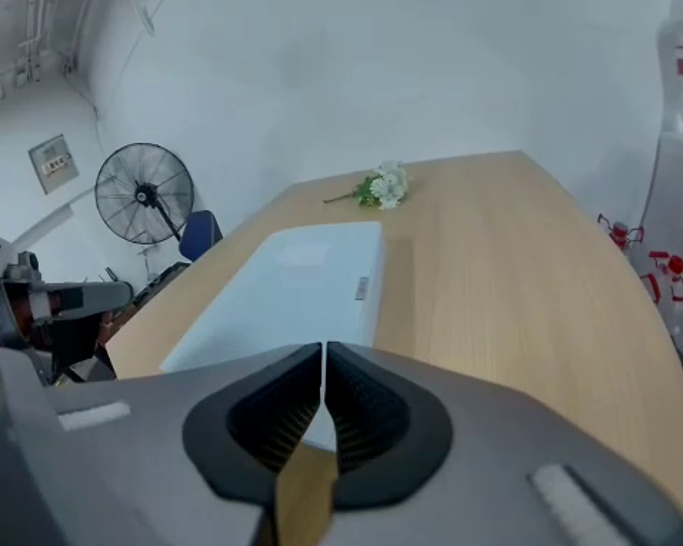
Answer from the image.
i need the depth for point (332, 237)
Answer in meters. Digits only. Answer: 0.348
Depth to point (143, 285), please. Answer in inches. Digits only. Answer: 86.5
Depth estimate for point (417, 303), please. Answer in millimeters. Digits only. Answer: 282
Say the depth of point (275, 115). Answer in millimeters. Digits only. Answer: 774
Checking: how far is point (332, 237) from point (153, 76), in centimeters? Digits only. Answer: 176.5
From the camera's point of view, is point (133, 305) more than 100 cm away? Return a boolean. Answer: True
